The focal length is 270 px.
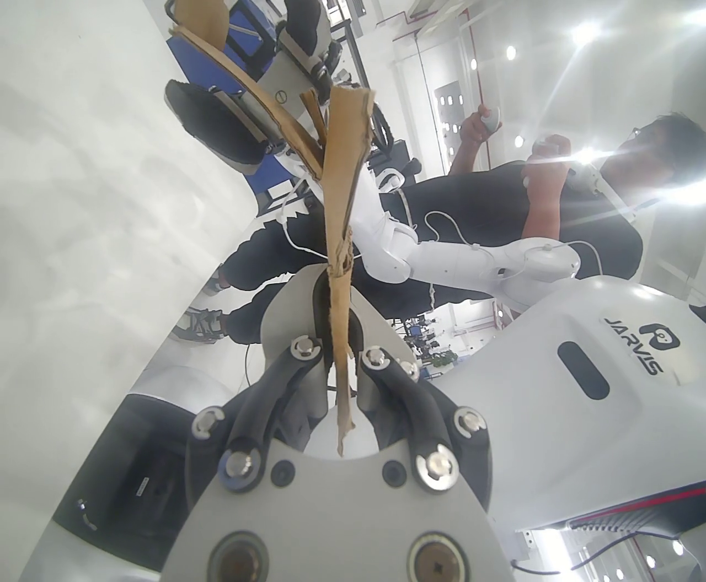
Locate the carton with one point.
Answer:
(339, 210)

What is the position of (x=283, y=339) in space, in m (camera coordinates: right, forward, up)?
(-0.024, 0.105, -0.019)

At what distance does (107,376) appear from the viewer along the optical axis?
23.2 cm

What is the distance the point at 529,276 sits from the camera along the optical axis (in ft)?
1.51

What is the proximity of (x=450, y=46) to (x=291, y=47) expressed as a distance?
8093 mm

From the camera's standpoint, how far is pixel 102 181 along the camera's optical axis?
280 mm

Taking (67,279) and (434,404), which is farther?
(67,279)

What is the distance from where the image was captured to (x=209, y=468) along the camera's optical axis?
0.202 feet

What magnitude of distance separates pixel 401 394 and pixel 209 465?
2.10 inches

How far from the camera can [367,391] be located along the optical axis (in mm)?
89

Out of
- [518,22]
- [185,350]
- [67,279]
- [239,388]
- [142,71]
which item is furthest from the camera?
[518,22]

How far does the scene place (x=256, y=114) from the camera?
179mm

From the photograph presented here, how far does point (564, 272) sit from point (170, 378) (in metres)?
0.88

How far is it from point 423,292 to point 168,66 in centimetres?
75.3

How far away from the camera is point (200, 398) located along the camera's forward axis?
688 mm

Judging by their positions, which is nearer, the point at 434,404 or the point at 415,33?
the point at 434,404

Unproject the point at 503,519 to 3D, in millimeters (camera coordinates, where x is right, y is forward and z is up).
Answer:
(195, 299, -279)

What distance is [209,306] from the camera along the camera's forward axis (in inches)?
50.05
